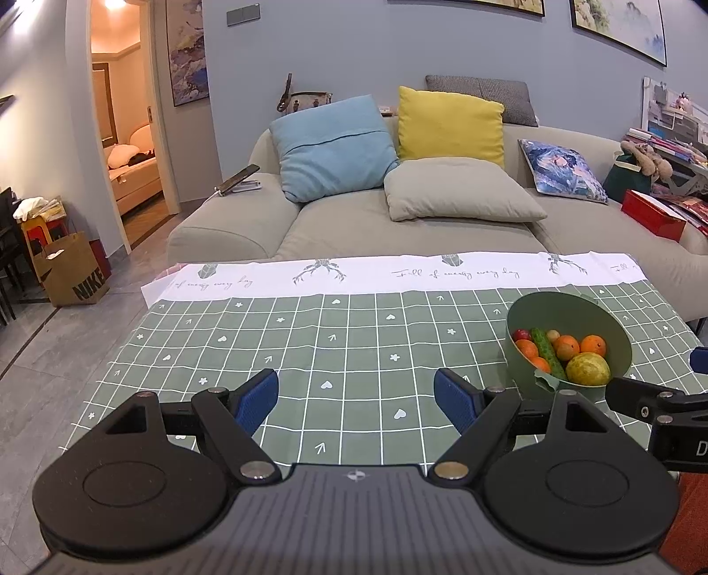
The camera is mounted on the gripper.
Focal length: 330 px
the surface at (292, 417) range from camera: 39cm
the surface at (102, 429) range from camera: 6cm
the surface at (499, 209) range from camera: 83cm
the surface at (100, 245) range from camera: 165cm
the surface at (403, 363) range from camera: 46cm
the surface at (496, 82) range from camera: 119cm
